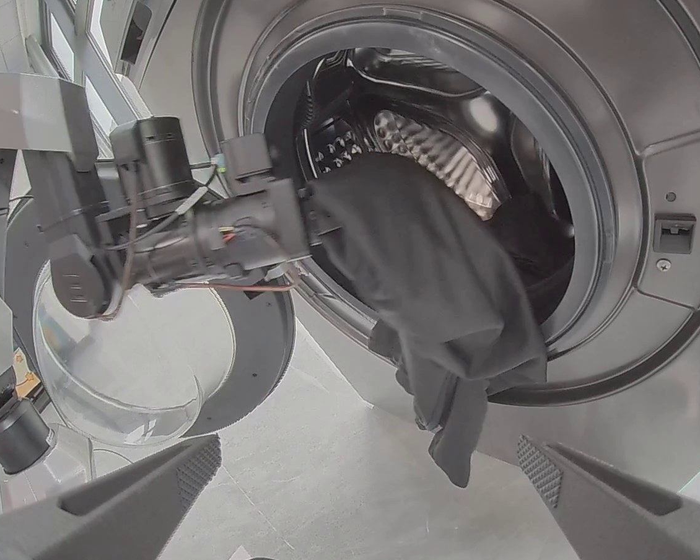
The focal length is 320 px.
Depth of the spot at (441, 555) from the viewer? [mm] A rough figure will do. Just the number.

401

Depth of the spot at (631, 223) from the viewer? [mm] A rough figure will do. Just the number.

135

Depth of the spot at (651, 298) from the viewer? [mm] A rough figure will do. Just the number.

150

